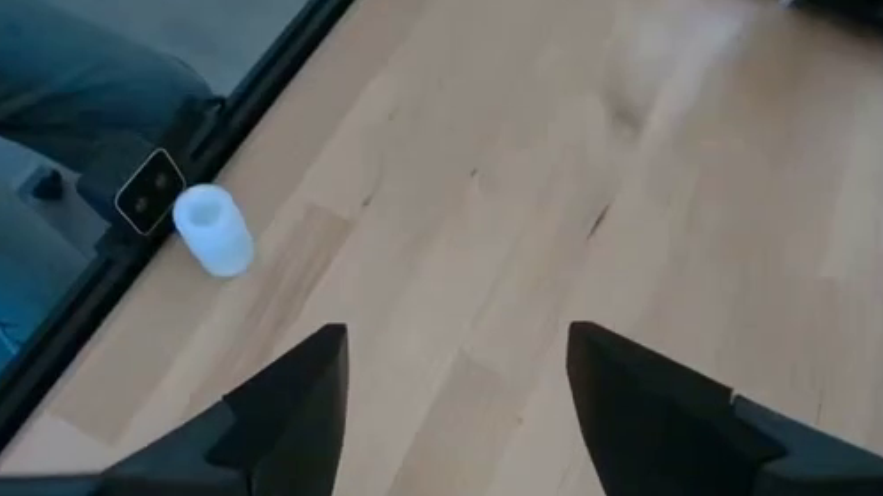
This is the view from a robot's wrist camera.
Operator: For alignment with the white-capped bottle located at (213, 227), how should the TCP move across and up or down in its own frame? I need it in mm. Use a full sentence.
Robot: The sideways and vertical offset from the gripper's axis to the white-capped bottle located at (213, 227) is 116 mm to the left and 38 mm down.
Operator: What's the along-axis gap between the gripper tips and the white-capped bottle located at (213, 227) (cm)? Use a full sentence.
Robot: Along the tool axis, the white-capped bottle located at (213, 227) sits beyond the tool tip by 18.7 cm.
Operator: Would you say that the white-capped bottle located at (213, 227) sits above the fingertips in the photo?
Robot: Yes.
